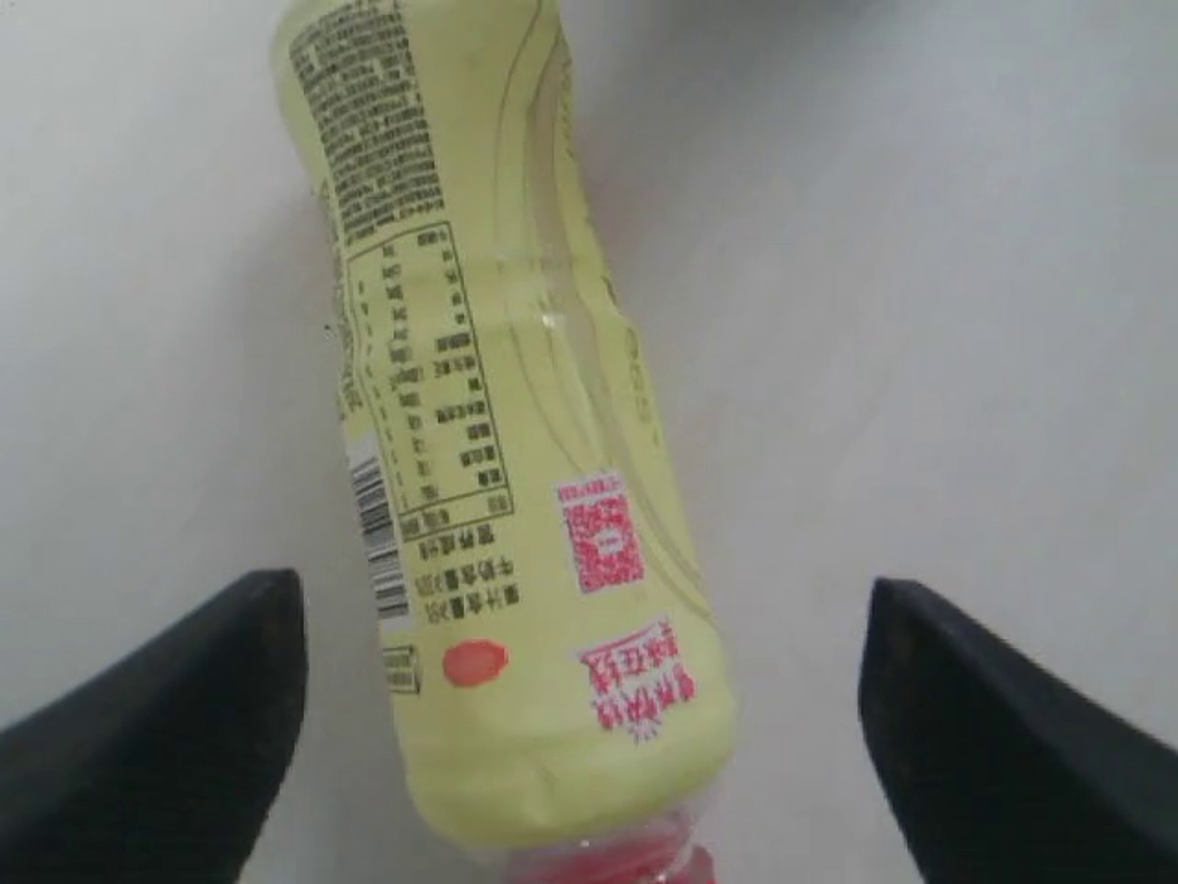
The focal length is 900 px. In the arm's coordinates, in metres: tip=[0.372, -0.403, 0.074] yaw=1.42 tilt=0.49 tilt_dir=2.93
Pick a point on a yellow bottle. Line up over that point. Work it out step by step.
Yellow bottle: at (499, 463)
Going straight down, the gripper lands at: (589, 620)
Offset right in the picture ≈ -0.015 m
Offset up in the picture ≈ 0.025 m
Picture right, in the arm's axes = (cos(yaw), sin(yaw)) = (cos(1.42), sin(1.42)) = (0.150, 0.989)
Picture up, in the arm's axes = (-sin(yaw), cos(yaw)) = (-0.989, 0.150)
Move = offset right × picture right + offset up × picture up = -0.015 × (0.150, 0.989) + 0.025 × (-0.989, 0.150) = (-0.027, -0.011) m
Goal = tip + move = (0.372, -0.403) + (-0.027, -0.011) = (0.345, -0.414) m
Distance to move = √((-0.027)² + (-0.011)²) = 0.029 m
Lined up before moving (within 0.02 m)? 0.029 ≥ 0.02, so no
